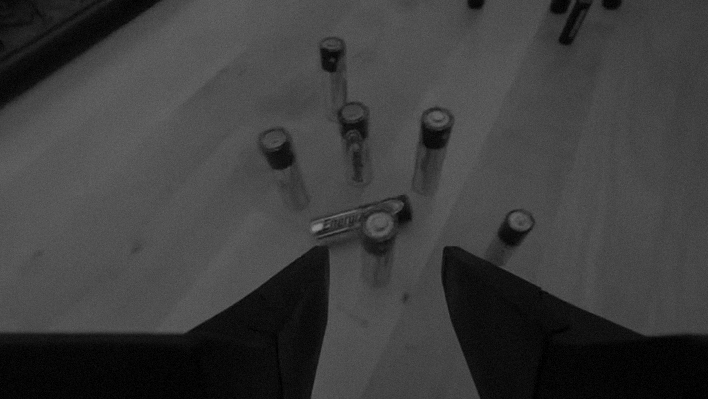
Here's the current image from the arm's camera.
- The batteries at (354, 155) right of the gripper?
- no
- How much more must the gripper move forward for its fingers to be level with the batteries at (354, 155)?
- roughly 3.0 inches
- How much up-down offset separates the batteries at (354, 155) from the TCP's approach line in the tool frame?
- 0.7 inches up
